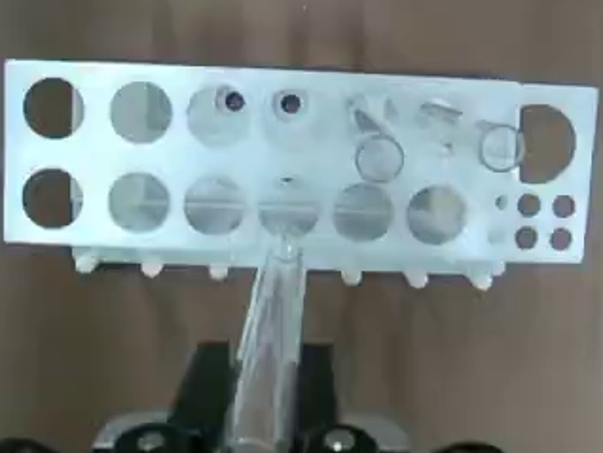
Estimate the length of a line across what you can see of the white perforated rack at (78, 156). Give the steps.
True size ~ 22.2 cm
Opposite edges: (4, 162), (589, 189)
Apparent size = sqrt((589 - 4)**2 + (189 - 162)**2) = 586 px
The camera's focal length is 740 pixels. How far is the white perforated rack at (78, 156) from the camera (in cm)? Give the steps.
Depth = focal length * true size / apparent size = 740 * 22.2 / 586 = 28.0 cm
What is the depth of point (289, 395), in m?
0.135
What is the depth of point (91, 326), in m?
0.379
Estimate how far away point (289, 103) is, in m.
0.276
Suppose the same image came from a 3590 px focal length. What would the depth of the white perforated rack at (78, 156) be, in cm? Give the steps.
Depth = focal length * true size / apparent size = 3590 * 22.2 / 586 = 136.0 cm
